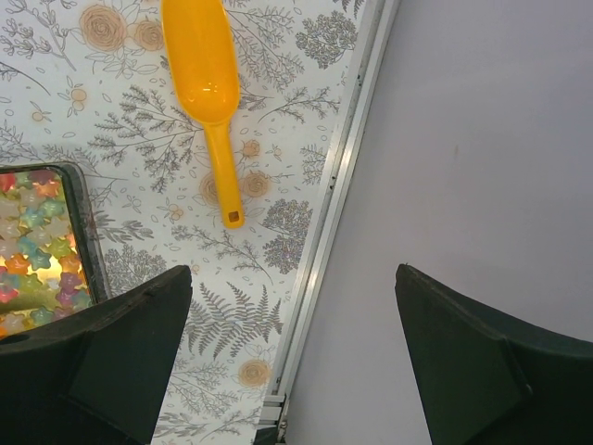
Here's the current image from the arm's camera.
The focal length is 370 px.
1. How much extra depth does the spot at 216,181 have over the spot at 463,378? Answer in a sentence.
Relative to the camera, the spot at 216,181 is deeper than the spot at 463,378 by 11.0 inches.
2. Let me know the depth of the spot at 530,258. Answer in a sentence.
The distance between the camera and the spot at 530,258 comes out to 8.7 inches.
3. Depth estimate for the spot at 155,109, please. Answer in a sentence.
The photo places the spot at 155,109 at a depth of 14.3 inches.
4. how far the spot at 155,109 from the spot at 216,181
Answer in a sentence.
Between the spot at 155,109 and the spot at 216,181, the distance is 3.7 inches.
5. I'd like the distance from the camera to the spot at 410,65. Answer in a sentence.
The distance between the camera and the spot at 410,65 comes out to 14.9 inches.
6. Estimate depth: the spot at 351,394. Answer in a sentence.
From the look of it, the spot at 351,394 is 15.0 inches from the camera.
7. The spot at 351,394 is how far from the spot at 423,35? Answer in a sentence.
The spot at 423,35 and the spot at 351,394 sit about 14.8 inches from each other.
